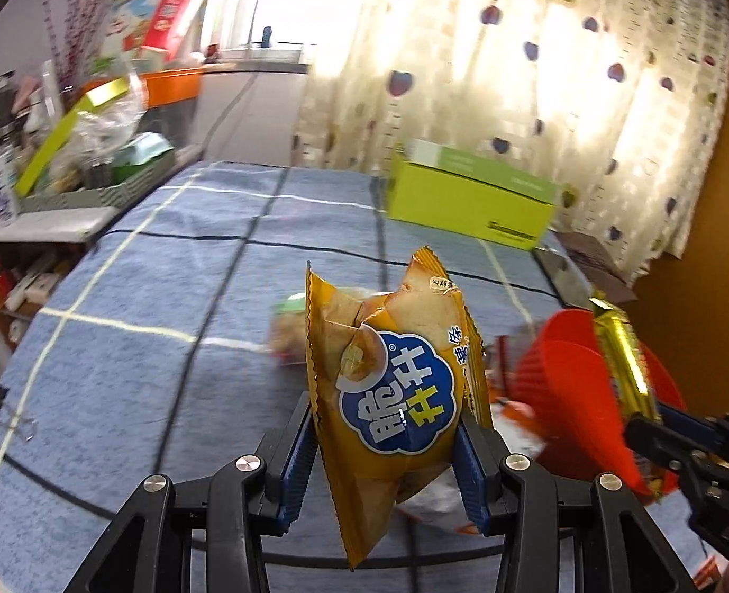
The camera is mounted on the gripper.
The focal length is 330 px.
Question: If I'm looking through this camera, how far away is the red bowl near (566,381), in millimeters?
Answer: 276mm

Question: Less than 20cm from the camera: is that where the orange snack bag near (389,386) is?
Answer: Yes

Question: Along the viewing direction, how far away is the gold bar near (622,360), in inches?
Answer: 5.2in

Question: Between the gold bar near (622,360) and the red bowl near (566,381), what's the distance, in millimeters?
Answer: 168mm

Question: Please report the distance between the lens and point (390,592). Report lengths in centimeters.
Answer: 12.6cm

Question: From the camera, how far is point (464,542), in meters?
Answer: 0.155m

